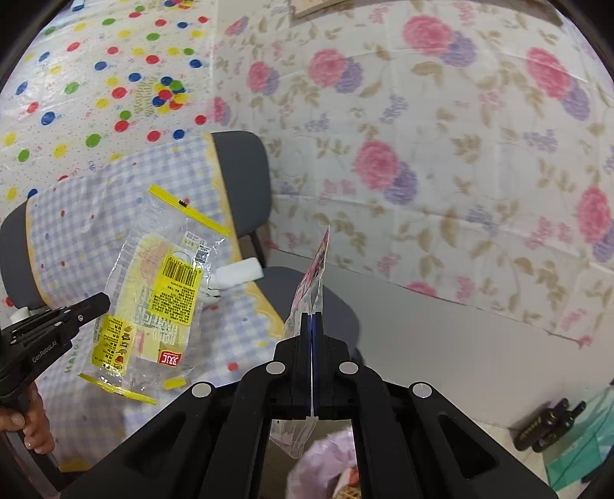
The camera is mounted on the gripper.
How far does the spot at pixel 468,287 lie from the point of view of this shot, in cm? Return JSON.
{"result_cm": 42.2}
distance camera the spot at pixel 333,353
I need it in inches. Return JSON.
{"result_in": 3.5}
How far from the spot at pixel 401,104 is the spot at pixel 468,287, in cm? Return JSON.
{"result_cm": 40.2}
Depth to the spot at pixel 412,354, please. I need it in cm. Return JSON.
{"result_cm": 58.2}
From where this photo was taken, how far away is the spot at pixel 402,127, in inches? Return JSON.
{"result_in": 15.3}
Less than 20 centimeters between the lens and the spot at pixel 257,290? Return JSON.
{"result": false}
